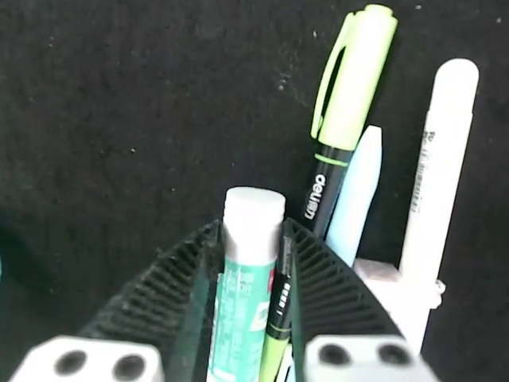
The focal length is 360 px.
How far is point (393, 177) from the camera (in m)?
0.131
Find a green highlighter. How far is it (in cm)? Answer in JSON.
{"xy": [350, 95], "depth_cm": 11.7}
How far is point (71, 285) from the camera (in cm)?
15.5
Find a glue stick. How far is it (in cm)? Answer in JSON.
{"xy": [250, 239], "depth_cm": 12.1}
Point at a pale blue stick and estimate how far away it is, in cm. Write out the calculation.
Location: (353, 199)
Opposite edges: (341, 189), (371, 199)
Span in the image = √((371 - 341)² + (199 - 189)²) = 32 px
Real span ≈ 1.1 cm
Depth = focal length × real span / span in the image = 360 × 1.1 / 32 = 12.4 cm
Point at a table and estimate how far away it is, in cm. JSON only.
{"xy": [119, 95], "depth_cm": 13.0}
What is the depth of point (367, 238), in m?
0.140
